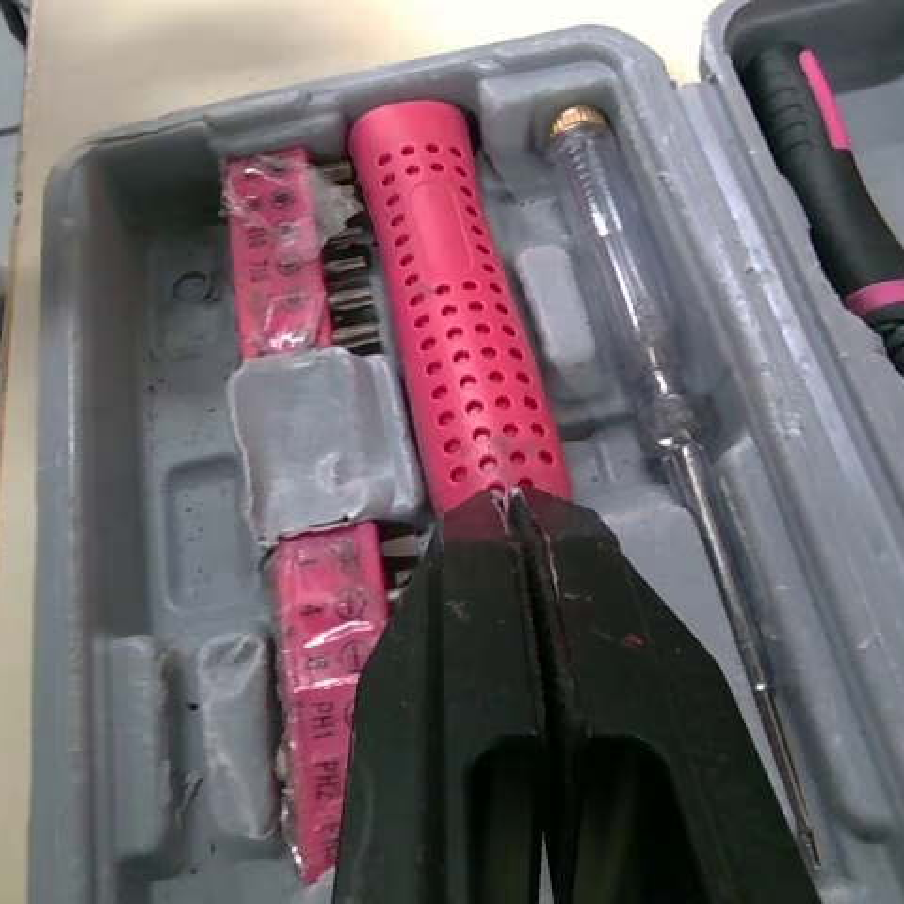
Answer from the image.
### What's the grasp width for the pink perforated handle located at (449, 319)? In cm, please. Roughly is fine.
Approximately 2 centimeters

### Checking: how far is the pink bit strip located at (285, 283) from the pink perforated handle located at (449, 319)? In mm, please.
Approximately 30 millimeters

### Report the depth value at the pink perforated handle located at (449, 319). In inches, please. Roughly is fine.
Approximately 5 inches

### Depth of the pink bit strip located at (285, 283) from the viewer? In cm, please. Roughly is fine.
Approximately 13 centimeters

